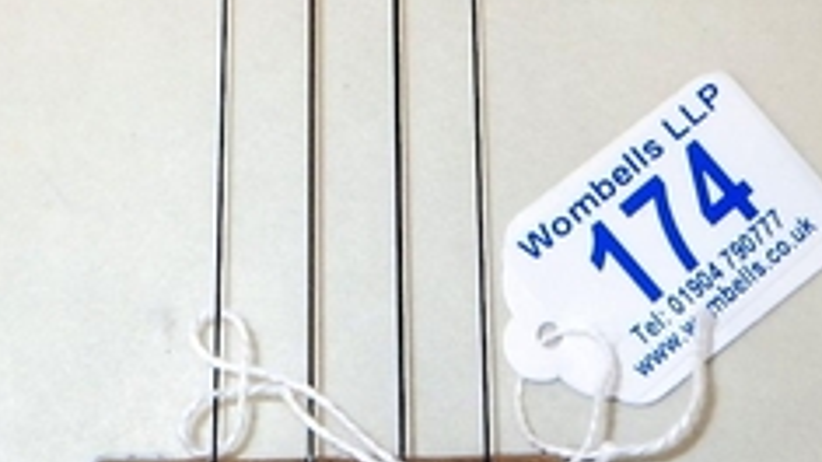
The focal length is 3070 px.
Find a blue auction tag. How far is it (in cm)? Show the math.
Pixel: (662, 246)
Opposite edges: (508, 358), (795, 148)
Size in the image = √((795 - 508)² + (358 - 148)²) = 356 px
True size ≈ 5.2 cm
Distance = focal length · true size / size in the image = 3070 · 5.2 / 356 = 44.8 cm
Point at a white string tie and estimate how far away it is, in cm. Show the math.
Pixel: (365, 449)
Opposite edges: (190, 407), (694, 435)
Size in the image = √((694 - 190)² + (435 - 407)²) = 505 px
True size ≈ 7.3 cm
Distance = focal length · true size / size in the image = 3070 · 7.3 / 505 = 44.4 cm
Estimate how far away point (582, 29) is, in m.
0.464
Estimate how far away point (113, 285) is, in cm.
44.9
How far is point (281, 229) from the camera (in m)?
0.453
